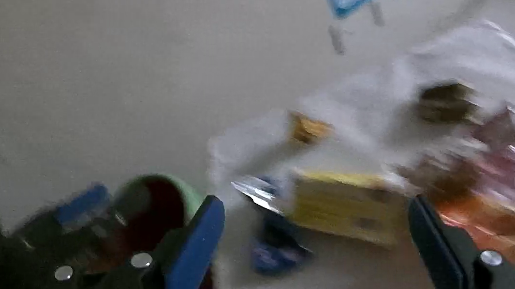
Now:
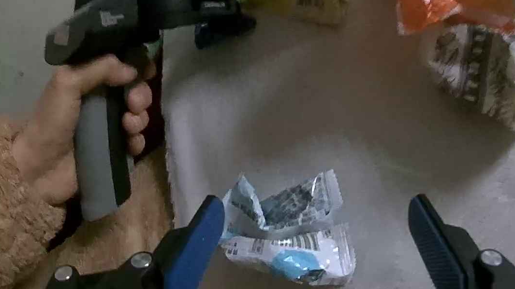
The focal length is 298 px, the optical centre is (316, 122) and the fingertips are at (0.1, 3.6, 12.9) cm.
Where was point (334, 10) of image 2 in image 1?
[384, 234]
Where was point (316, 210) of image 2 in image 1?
out of view
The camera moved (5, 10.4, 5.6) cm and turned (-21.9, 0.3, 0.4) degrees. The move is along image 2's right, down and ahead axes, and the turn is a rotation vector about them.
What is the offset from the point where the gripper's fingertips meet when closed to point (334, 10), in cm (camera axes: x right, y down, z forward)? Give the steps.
Same point in image 1: (384, 234)
Lens distortion: too large to triangulate
Estimated depth ≈ 22.6 cm
Right of the camera ≈ 1.4 cm
Down from the camera ≈ -9.0 cm
From the fingertips = (right, down, depth) - fingertips = (1.4, -9.0, 22.6) - (0.1, 3.6, 12.9) = (1.3, -12.6, 9.7) cm
Between the fingers? no
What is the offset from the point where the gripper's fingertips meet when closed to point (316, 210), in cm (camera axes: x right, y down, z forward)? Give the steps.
Same point in image 1: out of view, so can't triangulate
Estimated depth ≈ 18.4 cm
Right of the camera ≈ 0.0 cm
Down from the camera ≈ 5.6 cm
From the fingertips = (right, down, depth) - fingertips = (0.0, 5.6, 18.4) - (0.1, 3.6, 12.9) = (-0.1, 2.0, 5.5) cm
Between the fingers? no
